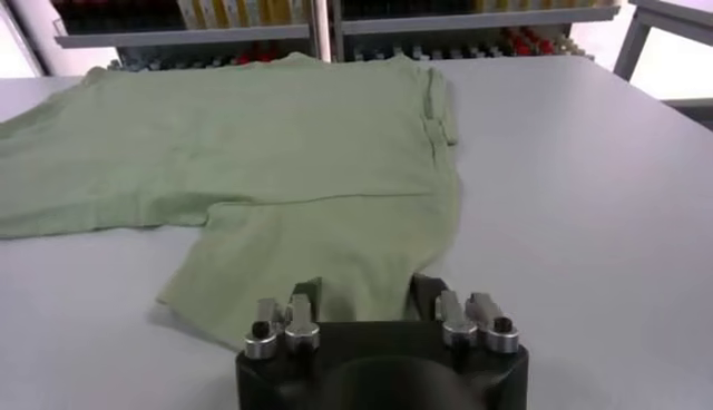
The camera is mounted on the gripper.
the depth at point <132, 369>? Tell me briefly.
18.9 centimetres or so.
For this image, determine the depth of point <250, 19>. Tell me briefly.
Approximately 120.8 centimetres.
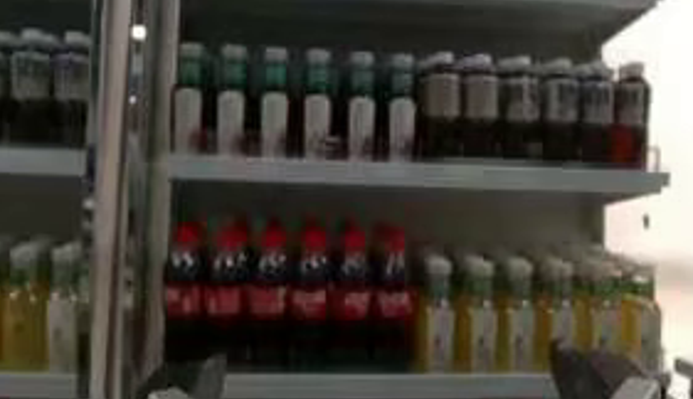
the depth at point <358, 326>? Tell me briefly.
136.9 centimetres or so.
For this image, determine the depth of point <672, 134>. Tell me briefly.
Approximately 187.2 centimetres.
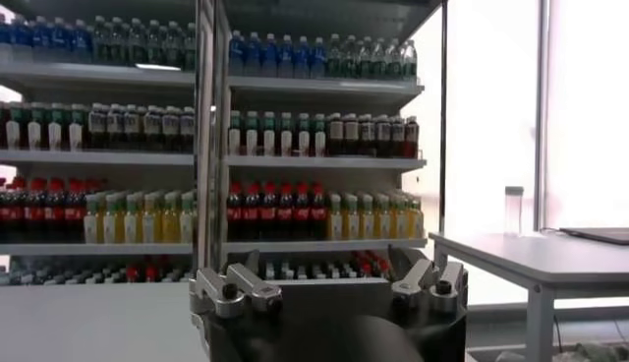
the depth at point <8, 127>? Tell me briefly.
123.3 centimetres or so.
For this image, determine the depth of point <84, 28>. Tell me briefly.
Approximately 130.0 centimetres.
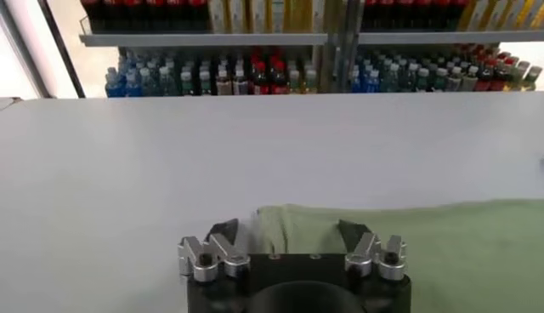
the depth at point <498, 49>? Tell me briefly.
131.7 centimetres or so.
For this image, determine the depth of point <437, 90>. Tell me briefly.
Approximately 118.9 centimetres.
